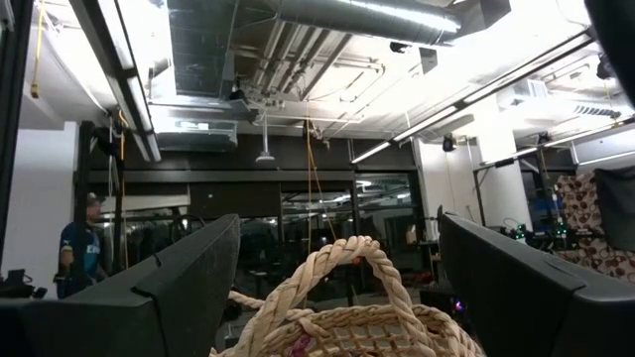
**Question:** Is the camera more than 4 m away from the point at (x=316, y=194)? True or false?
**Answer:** True.

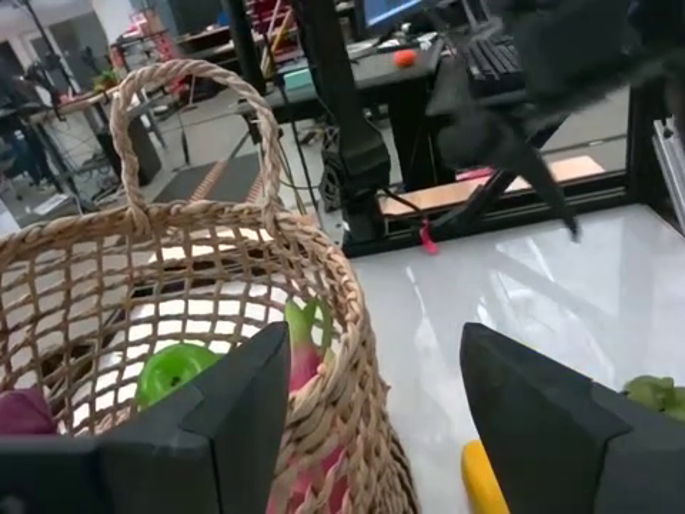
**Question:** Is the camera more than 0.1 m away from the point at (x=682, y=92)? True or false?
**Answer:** True.

